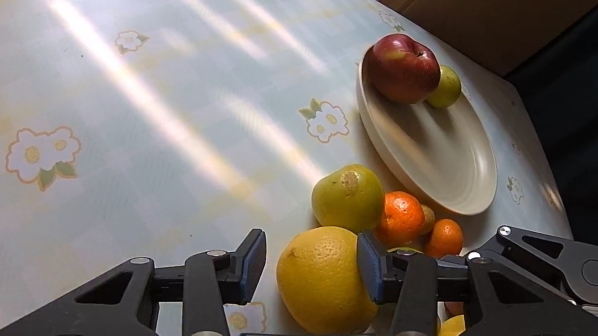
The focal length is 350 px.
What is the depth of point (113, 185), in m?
0.168
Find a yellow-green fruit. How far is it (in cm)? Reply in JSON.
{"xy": [350, 198], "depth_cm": 20.0}
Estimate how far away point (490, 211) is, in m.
0.356
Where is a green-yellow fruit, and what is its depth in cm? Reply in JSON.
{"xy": [448, 91], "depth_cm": 35.2}
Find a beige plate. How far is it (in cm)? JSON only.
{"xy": [437, 152], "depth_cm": 33.8}
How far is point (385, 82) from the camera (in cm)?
30.6
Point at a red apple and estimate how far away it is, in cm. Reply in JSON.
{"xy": [401, 68], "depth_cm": 29.2}
